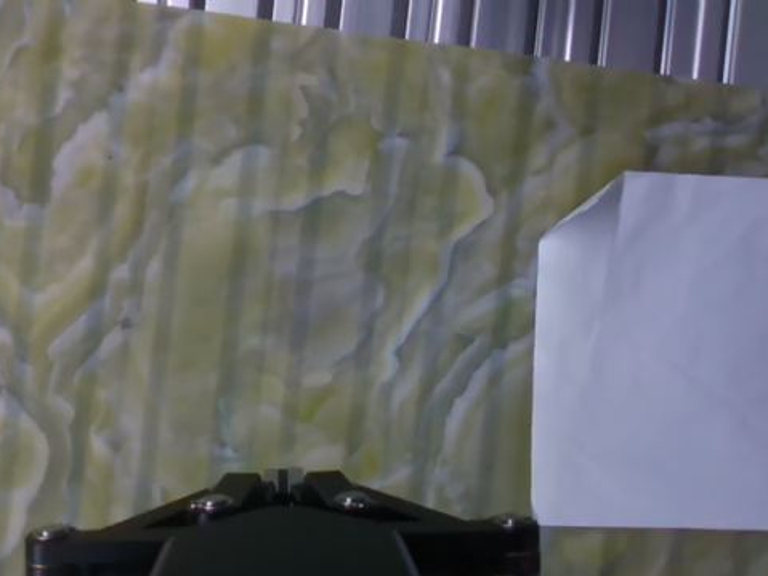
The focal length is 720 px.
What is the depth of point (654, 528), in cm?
43.4
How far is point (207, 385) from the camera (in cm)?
42.5
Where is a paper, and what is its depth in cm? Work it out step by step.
Pixel: (669, 369)
Edges: (669, 175), (669, 527)
Span in the image = 527 - 175 = 352 px
True span ≈ 20.9 cm
Distance = focal length * true span / span in the image = 720 * 20.9 / 352 = 42.7 cm
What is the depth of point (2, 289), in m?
0.420
